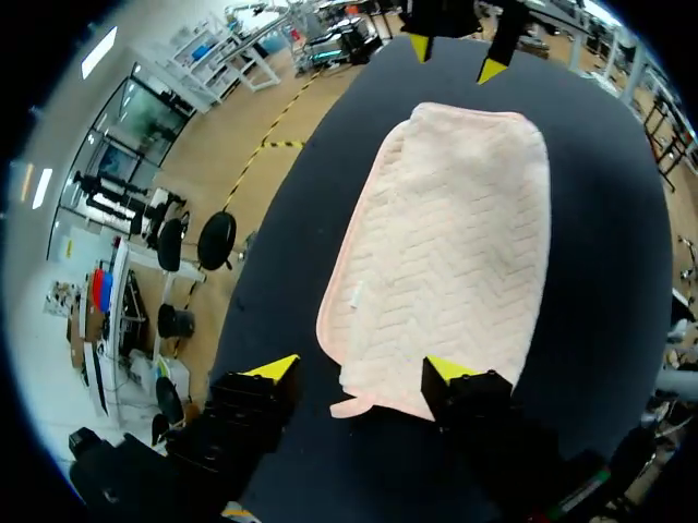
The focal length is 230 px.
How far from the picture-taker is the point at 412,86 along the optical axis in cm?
29.1

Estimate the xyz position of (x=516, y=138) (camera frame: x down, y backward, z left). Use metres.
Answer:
(-0.141, -0.174, -0.168)

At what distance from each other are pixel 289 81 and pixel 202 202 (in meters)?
1.556

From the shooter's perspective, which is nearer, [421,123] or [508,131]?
[508,131]

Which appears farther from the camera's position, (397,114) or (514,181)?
(397,114)

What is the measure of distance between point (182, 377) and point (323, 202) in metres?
1.792

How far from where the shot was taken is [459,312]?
193mm

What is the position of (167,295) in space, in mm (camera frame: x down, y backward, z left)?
(205, -1384, 1544)

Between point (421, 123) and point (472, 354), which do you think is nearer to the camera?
point (472, 354)

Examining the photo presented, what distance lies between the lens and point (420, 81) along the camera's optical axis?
0.949 ft

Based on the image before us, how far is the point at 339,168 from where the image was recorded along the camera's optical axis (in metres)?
0.292

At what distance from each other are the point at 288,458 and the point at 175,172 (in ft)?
11.704

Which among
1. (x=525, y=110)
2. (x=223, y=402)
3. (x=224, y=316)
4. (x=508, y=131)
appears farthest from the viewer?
(x=224, y=316)

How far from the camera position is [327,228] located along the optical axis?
276 mm

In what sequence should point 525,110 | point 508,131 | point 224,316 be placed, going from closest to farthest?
point 508,131
point 525,110
point 224,316

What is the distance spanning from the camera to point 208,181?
174.9cm

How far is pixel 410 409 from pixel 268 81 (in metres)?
3.012

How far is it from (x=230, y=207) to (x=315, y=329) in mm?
1645

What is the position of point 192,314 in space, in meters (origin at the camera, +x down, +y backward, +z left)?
(0.329, -1.385, 1.247)

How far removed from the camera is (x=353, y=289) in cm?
24.7

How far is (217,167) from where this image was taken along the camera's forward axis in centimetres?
175.1

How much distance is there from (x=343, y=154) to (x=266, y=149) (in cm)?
161.6

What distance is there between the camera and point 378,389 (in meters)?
0.186
